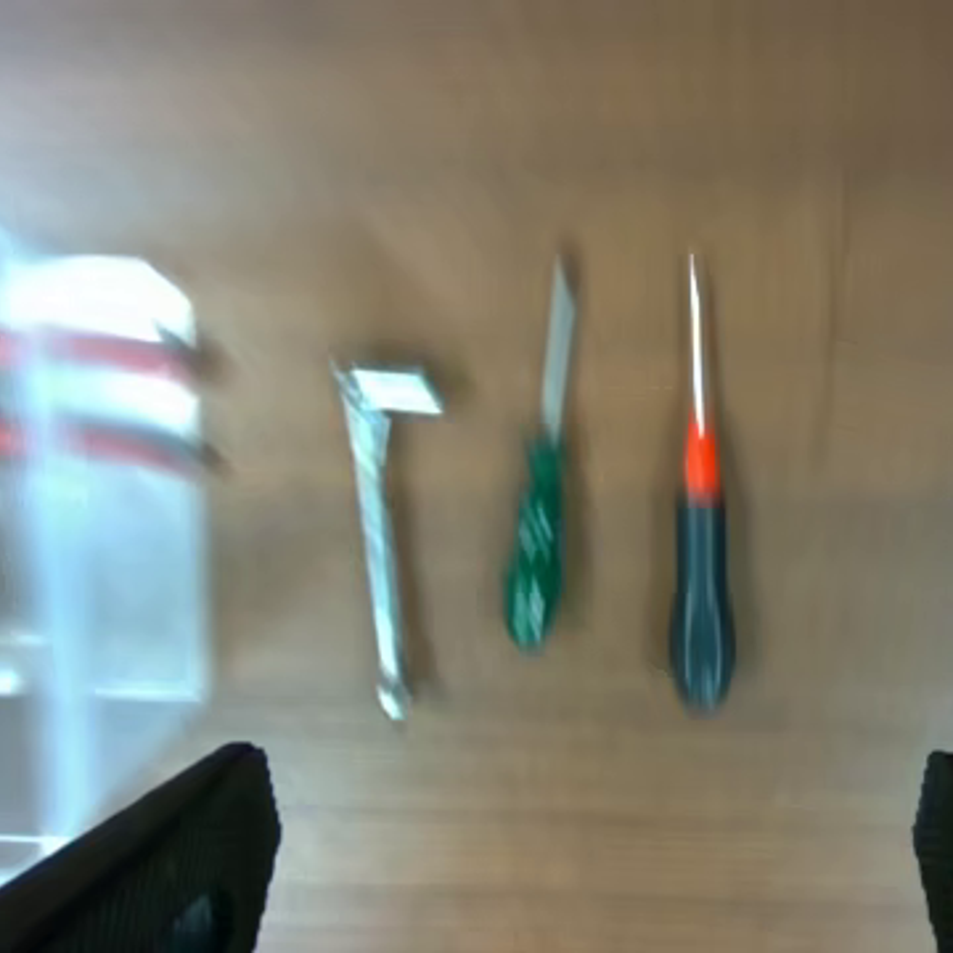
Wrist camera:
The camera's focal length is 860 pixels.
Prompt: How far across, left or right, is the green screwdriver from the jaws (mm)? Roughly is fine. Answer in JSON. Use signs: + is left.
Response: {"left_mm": 21}

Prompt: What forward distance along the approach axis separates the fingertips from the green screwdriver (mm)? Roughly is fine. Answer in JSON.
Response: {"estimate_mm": 177}

